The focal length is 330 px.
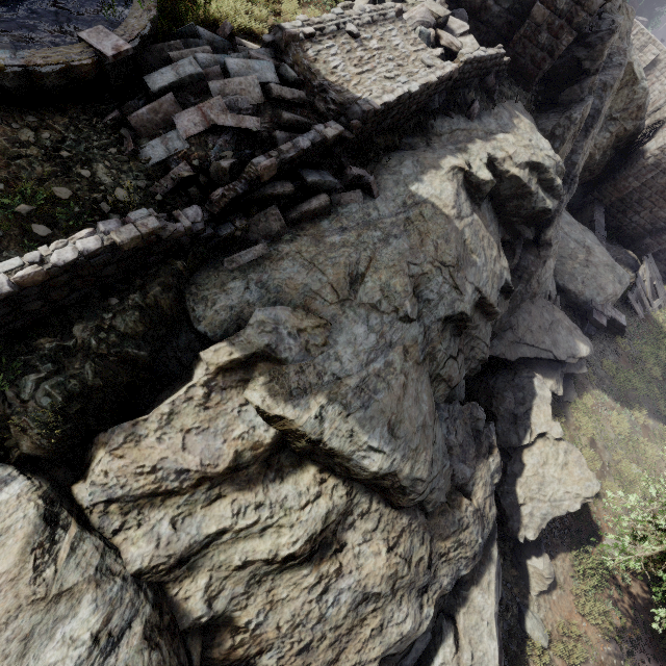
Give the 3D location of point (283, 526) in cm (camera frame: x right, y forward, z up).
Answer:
(-60, 407, -236)

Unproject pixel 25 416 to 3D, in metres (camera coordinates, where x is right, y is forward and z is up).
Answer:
(-2.83, 3.07, -0.77)

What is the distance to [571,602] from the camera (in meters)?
10.2

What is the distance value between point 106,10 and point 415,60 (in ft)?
17.3

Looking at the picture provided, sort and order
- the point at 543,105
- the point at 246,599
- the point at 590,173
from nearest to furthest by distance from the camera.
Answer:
1. the point at 246,599
2. the point at 543,105
3. the point at 590,173

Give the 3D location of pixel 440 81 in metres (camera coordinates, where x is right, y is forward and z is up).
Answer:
(2.17, 6.70, 5.05)

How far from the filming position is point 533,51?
8.98 metres

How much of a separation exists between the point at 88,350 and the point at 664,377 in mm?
25386

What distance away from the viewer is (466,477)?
655 cm

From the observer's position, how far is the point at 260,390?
390 centimetres

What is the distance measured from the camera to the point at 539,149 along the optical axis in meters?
8.74

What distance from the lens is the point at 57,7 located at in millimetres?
4355

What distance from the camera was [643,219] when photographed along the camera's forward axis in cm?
2202

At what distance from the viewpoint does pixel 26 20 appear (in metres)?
4.11

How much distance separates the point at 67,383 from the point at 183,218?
205 centimetres

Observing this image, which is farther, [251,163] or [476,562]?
[476,562]

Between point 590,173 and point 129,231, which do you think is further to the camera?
point 590,173

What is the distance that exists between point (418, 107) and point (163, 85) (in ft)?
16.1

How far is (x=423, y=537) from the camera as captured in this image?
18.0 ft

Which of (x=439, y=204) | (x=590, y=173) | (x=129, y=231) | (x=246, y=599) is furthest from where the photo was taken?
(x=590, y=173)

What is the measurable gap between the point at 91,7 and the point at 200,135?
237cm

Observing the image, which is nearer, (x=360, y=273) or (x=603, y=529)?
(x=360, y=273)

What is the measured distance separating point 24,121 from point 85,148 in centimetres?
71
